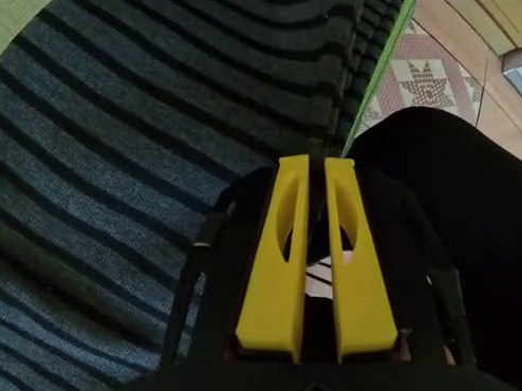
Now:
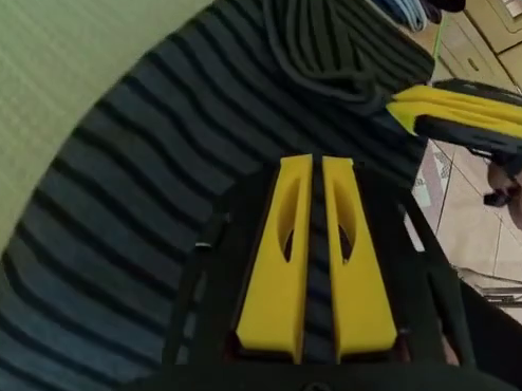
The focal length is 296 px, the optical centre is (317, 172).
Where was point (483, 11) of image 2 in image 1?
out of view
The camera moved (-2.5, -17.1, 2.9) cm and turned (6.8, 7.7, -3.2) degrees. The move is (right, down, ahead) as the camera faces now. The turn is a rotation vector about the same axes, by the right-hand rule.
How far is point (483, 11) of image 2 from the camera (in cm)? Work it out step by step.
Same point in image 1: out of view, so can't triangulate
Estimated depth ≈ 111.0 cm
